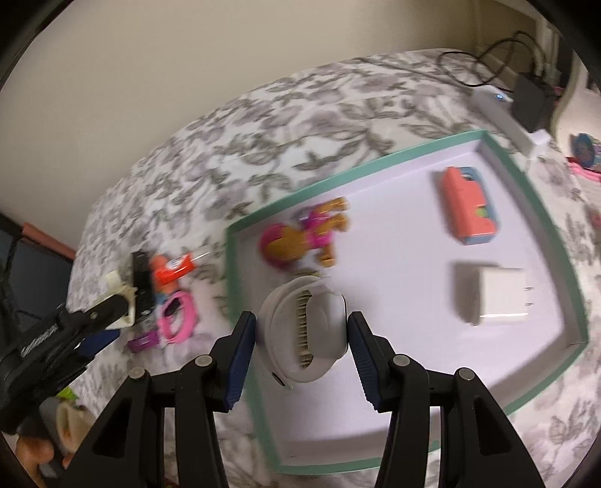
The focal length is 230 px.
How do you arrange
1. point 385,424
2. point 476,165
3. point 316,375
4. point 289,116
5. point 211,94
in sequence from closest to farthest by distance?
point 316,375 < point 385,424 < point 476,165 < point 289,116 < point 211,94

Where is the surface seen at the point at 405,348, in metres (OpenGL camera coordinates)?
(0.080, -0.068, -0.151)

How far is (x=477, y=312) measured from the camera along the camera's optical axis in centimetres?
12.3

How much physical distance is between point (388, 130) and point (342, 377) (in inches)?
10.13

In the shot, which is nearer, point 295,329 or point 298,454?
point 295,329

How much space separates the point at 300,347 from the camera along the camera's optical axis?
0.113m

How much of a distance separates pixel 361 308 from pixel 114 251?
19.84 inches

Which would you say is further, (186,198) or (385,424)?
(186,198)

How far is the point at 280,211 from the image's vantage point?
215 mm

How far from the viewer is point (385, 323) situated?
16.4 cm

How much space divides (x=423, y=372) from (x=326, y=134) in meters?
0.266

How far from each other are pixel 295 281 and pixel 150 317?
26.4 centimetres

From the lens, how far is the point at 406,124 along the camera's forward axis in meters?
0.217

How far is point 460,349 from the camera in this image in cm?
13.3

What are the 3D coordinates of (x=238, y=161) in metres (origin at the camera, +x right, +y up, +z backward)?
(-0.085, 0.135, -0.294)

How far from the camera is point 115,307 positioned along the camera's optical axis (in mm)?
140

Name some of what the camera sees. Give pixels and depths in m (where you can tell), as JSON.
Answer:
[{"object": "black adapter", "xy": [532, 100]}, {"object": "teal-rimmed tray", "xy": [541, 210]}, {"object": "white charger cube", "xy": [492, 295], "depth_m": 0.114}, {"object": "coral box", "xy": [470, 205], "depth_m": 0.145}]

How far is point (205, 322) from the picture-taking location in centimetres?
22.9
